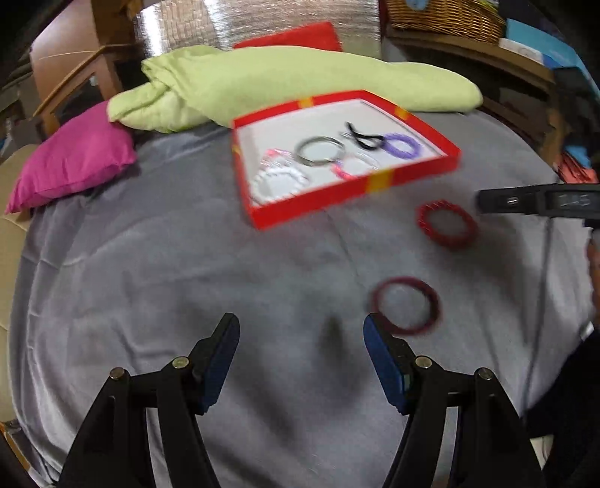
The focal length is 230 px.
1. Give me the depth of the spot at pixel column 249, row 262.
Depth: 196mm.
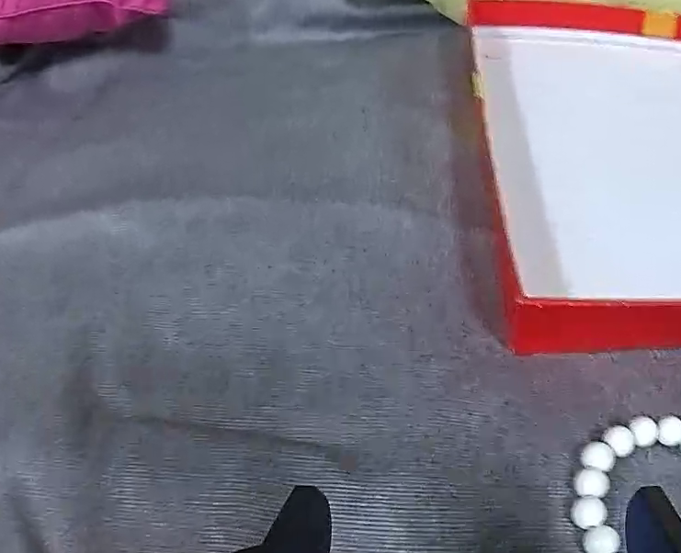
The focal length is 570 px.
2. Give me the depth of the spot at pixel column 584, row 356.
Depth: 190mm.
